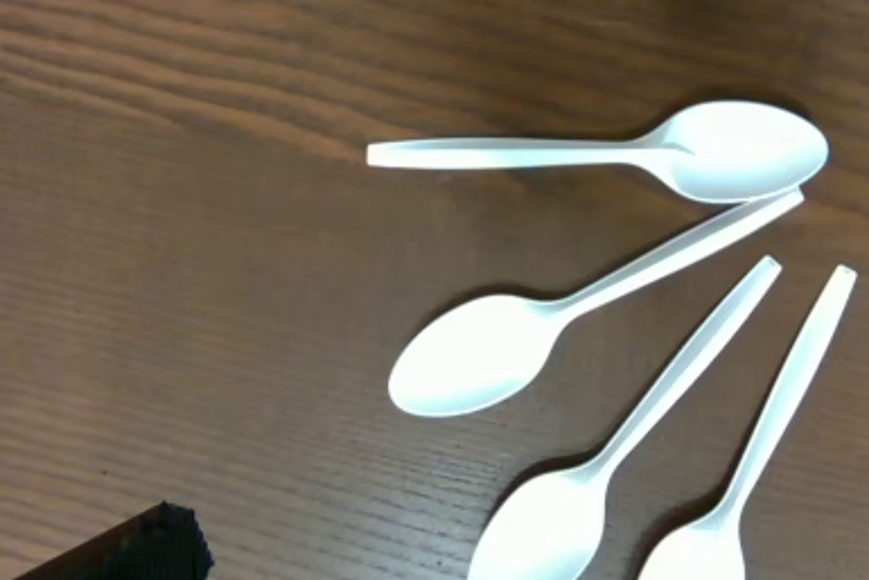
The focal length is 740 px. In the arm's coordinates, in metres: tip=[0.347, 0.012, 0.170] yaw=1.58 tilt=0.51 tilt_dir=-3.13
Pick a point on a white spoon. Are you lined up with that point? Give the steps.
White spoon: at (736, 150)
Where the gripper would land: (535, 405)
Offset right in the image ≈ 0.073 m
Offset up in the image ≈ 0.095 m
Image right, in the arm's axes = (cos(yaw), sin(yaw)) = (cos(1.58), sin(1.58)) = (-0.009, 1.000)
Image up, in the arm's axes = (-sin(yaw), cos(yaw)) = (-1.000, -0.009)
Move = offset right * image right + offset up * image up = 0.073 * (-0.009, 1.000) + 0.095 * (-1.000, -0.009) = (-0.096, 0.072) m
Goal = tip + move = (0.347, 0.012) + (-0.096, 0.072) = (0.251, 0.084) m
Distance to move = sqrt((-0.096)^2 + 0.072^2) = 0.120 m
Lined up (within 0.02 m)? 0.120 >= 0.02, so no
